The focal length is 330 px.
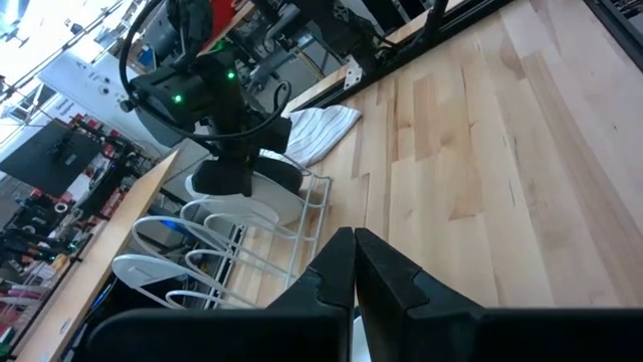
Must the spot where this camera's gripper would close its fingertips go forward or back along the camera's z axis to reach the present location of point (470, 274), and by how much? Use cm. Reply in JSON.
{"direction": "forward", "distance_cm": 24.8}

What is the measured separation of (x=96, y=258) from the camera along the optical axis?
6.325 ft

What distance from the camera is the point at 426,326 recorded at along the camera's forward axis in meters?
0.051

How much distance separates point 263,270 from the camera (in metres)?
0.605

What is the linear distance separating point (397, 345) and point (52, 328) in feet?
7.429

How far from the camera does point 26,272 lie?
2.163m

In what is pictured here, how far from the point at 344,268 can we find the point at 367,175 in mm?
513

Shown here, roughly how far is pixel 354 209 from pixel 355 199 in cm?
2.1

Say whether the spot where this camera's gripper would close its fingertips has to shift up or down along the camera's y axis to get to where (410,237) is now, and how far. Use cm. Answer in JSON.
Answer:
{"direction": "down", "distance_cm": 5.3}

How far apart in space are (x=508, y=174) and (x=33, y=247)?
10.358ft

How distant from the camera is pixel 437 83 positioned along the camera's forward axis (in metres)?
0.596

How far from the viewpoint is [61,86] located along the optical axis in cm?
434.4

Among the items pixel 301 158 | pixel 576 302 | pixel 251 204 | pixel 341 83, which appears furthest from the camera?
pixel 341 83

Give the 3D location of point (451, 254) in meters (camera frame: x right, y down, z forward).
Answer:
(0.151, 0.084, 0.386)

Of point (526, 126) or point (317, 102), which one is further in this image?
point (317, 102)

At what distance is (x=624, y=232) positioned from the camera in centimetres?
28.7

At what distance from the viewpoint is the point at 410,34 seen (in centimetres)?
74.2

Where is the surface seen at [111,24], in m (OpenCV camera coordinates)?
(-3.173, -2.371, 4.787)

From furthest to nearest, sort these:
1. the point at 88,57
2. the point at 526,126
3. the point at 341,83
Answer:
the point at 88,57
the point at 341,83
the point at 526,126

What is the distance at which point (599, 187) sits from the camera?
0.321 metres

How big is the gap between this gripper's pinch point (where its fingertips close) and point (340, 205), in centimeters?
47.4

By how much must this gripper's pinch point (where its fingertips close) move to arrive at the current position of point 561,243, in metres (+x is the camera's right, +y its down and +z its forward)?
(0.221, 0.039, 0.206)

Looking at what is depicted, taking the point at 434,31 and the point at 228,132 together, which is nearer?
the point at 228,132

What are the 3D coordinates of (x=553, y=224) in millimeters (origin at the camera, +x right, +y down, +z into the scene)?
(234, 41, 330)

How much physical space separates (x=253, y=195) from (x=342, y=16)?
40.1 cm

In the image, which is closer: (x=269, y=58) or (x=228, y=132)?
(x=228, y=132)

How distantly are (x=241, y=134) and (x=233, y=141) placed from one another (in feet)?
0.050
